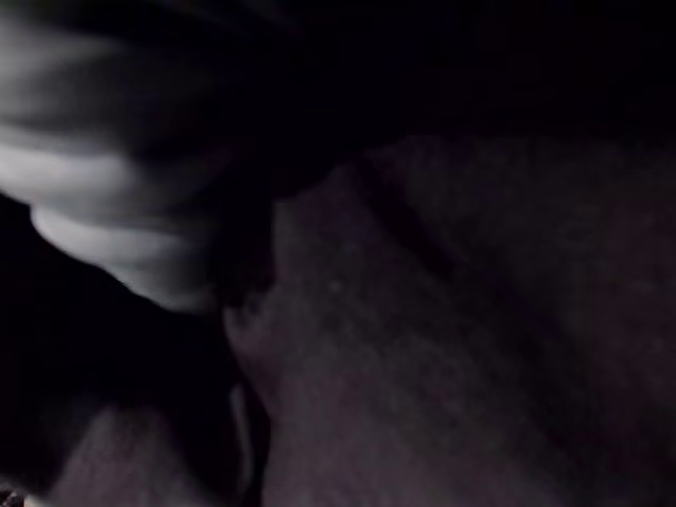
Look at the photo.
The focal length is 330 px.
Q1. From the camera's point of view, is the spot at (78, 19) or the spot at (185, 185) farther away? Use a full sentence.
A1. In terms of distance to the camera, between the spot at (185, 185) and the spot at (78, 19) the larger belongs to the spot at (185, 185).

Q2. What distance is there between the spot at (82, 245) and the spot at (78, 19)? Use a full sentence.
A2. The Euclidean distance from the spot at (82, 245) to the spot at (78, 19) measures 38 mm.

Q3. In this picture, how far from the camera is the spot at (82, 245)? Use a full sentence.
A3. Seen from the camera, the spot at (82, 245) lies at a depth of 61 mm.

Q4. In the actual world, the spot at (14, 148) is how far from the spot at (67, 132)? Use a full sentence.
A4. From the spot at (14, 148) to the spot at (67, 132) it is 9 mm.

